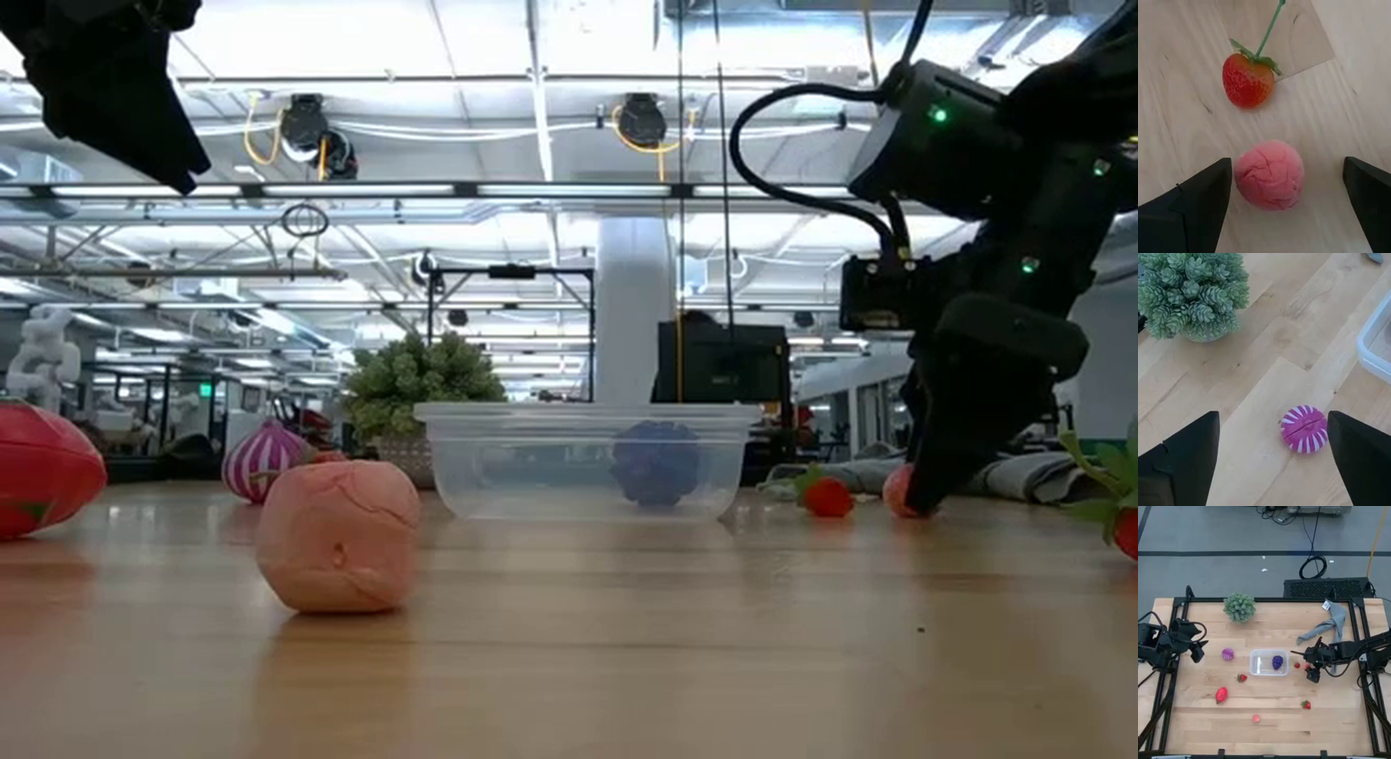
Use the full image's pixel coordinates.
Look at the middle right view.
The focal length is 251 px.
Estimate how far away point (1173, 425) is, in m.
0.324
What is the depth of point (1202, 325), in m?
0.303
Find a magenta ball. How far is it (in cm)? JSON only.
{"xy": [1304, 429], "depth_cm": 27.5}
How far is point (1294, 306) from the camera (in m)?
0.400
